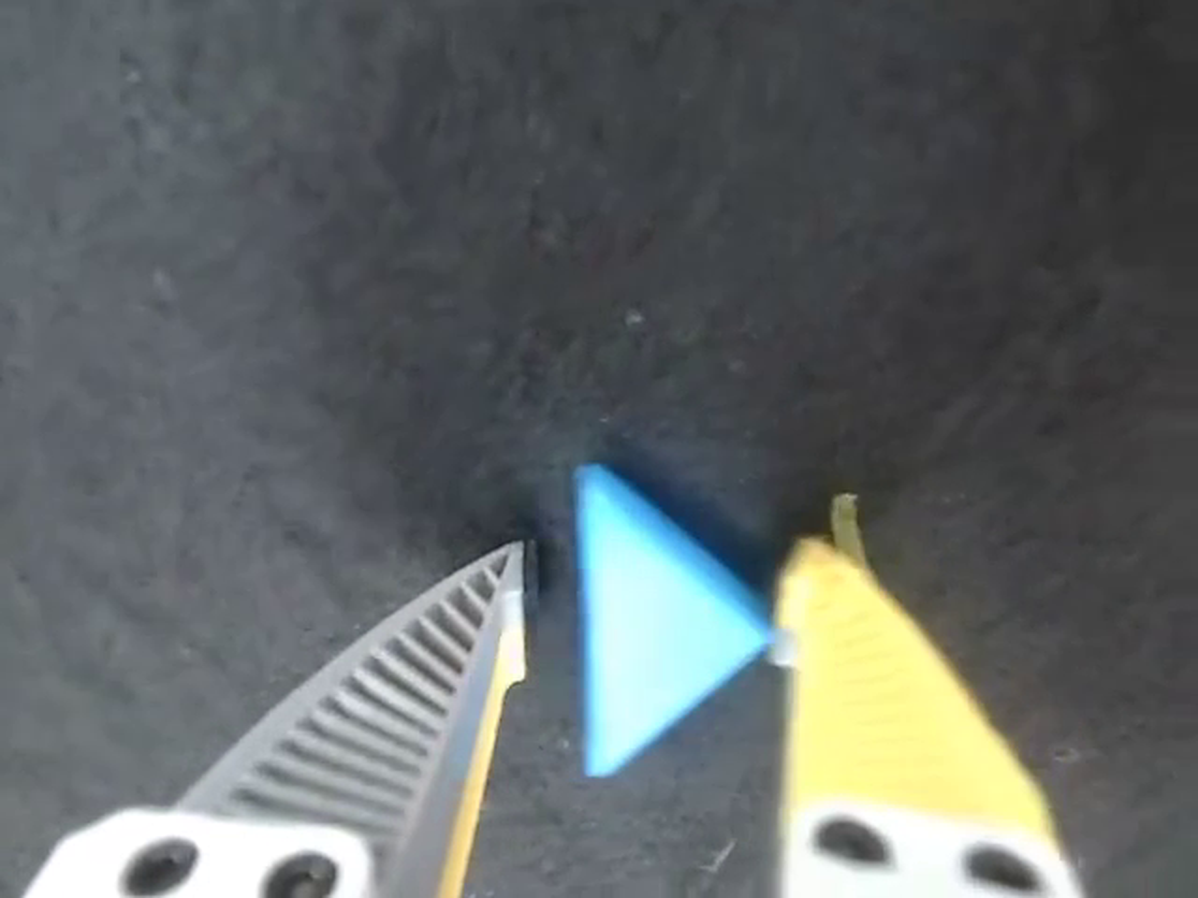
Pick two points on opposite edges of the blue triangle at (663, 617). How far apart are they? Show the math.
Physical size ~ 2.5 cm
Edge pixels: (578, 620), (767, 614)
Size in the image = sqrt((767 - 578)**2 + (620 - 614)**2) = 189 px
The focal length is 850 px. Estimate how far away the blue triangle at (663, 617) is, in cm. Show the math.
Depth = focal length * physical size / size in the image = 850 * 2.5 / 189 = 11.2 cm
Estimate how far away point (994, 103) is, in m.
0.092
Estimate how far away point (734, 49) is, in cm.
8.8
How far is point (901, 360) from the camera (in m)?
0.105
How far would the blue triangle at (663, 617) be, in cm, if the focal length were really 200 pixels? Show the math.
Depth = focal length * physical size / size in the image = 200 * 2.5 / 189 = 2.6 cm
